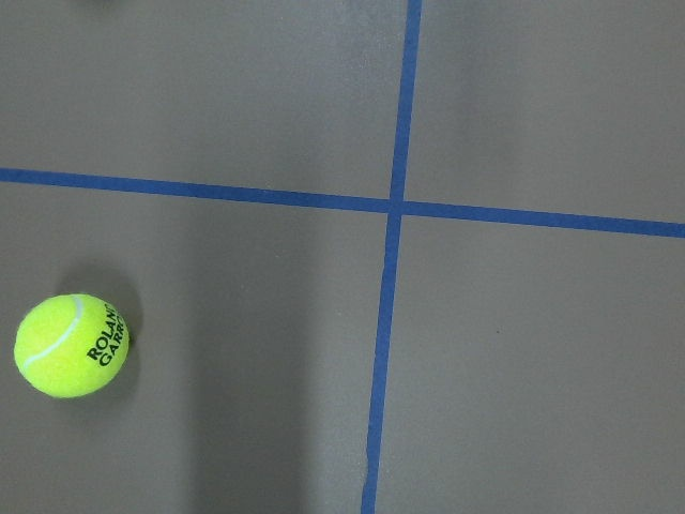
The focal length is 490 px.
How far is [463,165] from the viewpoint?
357 mm

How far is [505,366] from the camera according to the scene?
1.177 ft

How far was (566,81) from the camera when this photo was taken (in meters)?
0.354

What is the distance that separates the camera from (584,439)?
14.07 inches

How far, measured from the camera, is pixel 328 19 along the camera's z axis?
36.0 centimetres

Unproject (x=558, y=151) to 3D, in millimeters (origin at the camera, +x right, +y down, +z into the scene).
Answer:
(155, -75, 355)

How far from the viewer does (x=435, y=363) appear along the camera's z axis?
36.1 centimetres

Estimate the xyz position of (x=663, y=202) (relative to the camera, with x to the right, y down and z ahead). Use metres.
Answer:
(0.229, -0.037, 0.353)

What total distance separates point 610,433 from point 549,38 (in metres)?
0.289

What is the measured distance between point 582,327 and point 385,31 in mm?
257

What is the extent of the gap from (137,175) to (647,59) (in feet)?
1.244

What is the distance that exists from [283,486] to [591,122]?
0.348m

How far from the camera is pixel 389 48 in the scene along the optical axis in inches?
14.11

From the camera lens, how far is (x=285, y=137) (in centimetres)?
36.2

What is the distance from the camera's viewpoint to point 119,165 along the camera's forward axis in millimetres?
368

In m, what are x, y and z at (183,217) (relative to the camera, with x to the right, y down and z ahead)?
(-0.118, -0.028, 0.366)

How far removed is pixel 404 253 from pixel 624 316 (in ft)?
0.540

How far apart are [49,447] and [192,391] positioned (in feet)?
0.388
